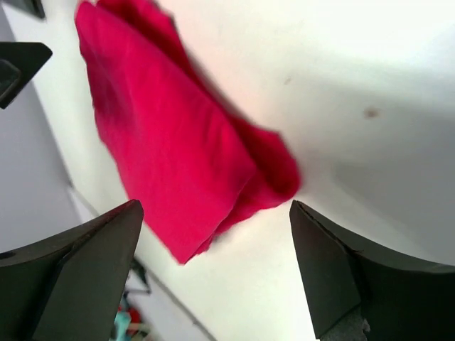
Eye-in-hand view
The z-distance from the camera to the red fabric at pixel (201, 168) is 210 mm.
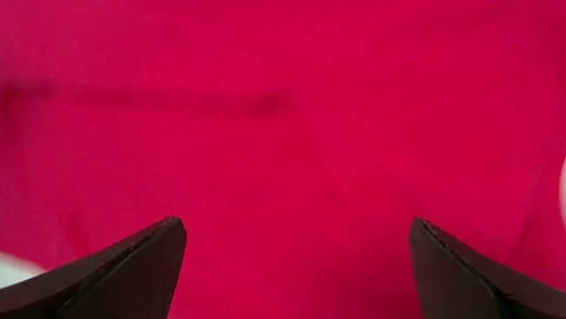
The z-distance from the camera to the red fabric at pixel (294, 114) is 329 mm.
